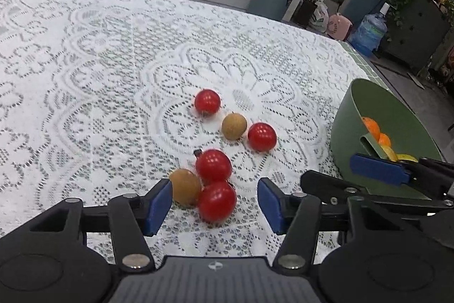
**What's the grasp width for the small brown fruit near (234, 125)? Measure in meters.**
0.025 m

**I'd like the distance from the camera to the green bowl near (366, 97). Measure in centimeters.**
35.2 cm

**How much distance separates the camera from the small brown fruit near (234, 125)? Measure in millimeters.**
269 mm

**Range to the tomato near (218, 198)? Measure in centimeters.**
19.8 cm

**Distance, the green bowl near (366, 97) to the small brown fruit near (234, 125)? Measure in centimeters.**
22.8 cm

